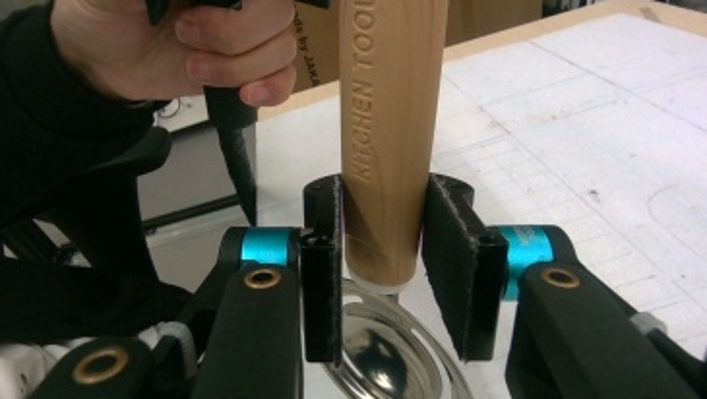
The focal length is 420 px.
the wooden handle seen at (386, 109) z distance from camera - 3.4 in.
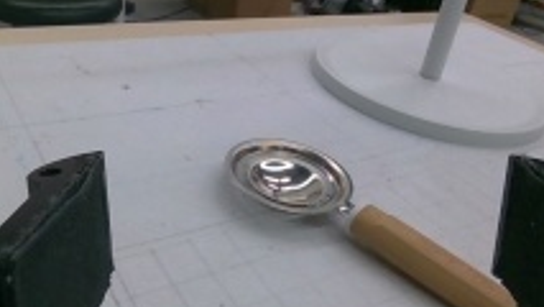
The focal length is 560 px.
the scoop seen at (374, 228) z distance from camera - 11.0 in.
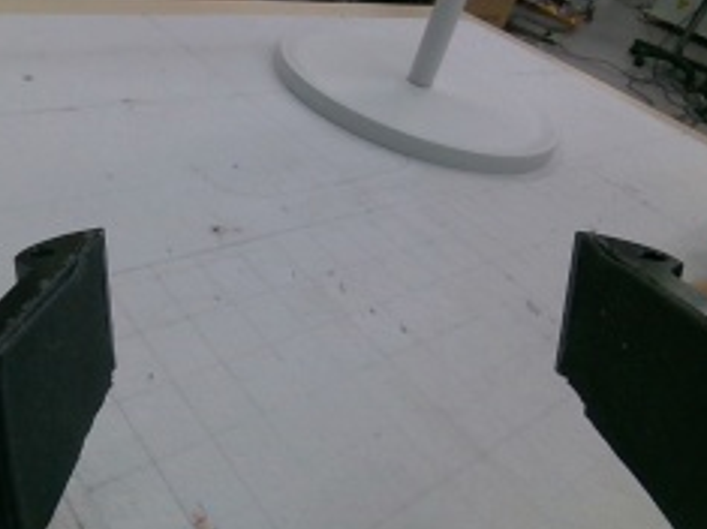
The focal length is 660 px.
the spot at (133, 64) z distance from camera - 15.1 in.
